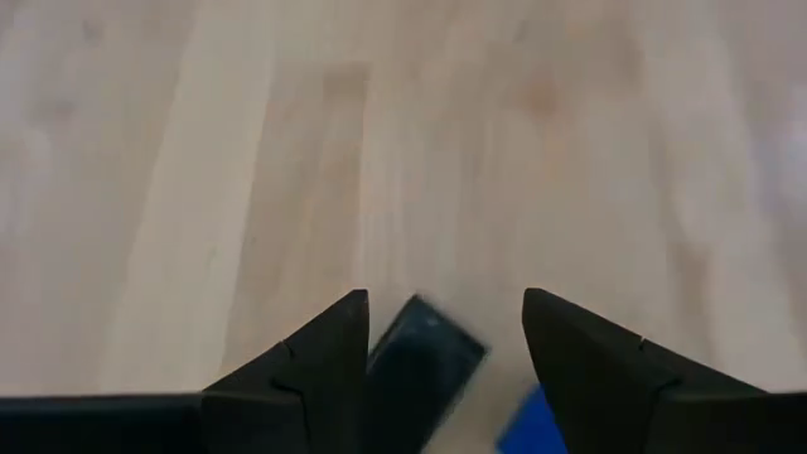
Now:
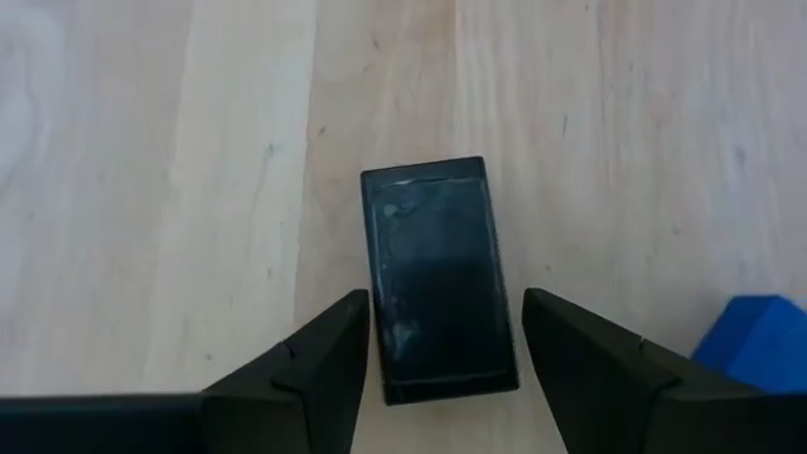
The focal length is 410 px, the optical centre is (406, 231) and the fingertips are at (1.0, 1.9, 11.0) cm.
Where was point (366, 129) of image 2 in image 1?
[289, 238]
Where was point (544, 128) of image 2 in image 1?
[420, 251]
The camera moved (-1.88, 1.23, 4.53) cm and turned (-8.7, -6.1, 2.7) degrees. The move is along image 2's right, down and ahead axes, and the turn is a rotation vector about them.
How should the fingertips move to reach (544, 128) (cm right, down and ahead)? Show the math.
Same point in image 1: (420, 251)
Lens distortion: small
With the camera's turn undone = (420, 251) rotated by (8.7, 6.1, -2.7) degrees = (464, 187)
Parallax in x = 464 - 544 = -80 px
Pixels from centre = 464 - 406 = 58 px
Depth = (focal length · move right - pixels from centre · move ahead) / parallax = (410 · (-1.88) - 58 · 4.53) / (-80) = (-770.8 - 262.74) / (-80) = -1033.54 / (-80) = 12.9 cm
Right of the camera = (x - centre x) · depth / focal length = (544 - 406) · 12.9 / 410 = 4.3 cm
Down from the camera = (y - centre y) · depth / focal length = (128 - 231) · 12.9 / 410 = -3.2 cm
Offset = (right, down, depth) - fingertips = (4.3, -3.2, 12.9) - (1.0, 1.9, 11.0) = (3.3, -5.1, 1.9) cm
Is that point where the fingertips would close? no
